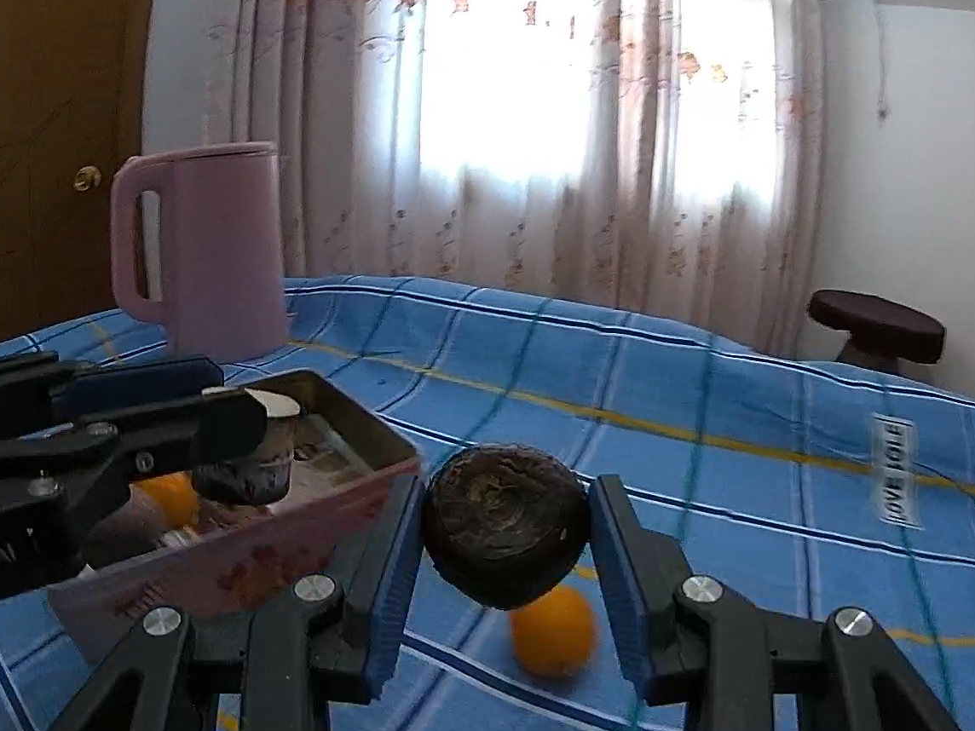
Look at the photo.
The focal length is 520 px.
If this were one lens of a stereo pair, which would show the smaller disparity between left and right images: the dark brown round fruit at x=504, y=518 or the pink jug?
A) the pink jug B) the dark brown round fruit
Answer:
A) the pink jug
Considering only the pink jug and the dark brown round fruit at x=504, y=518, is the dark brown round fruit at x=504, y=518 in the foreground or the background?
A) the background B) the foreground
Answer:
B) the foreground
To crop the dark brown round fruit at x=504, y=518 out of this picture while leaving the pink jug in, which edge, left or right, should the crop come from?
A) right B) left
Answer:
A) right
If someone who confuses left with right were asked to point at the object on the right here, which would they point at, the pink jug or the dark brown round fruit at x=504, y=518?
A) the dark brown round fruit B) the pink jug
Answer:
B) the pink jug
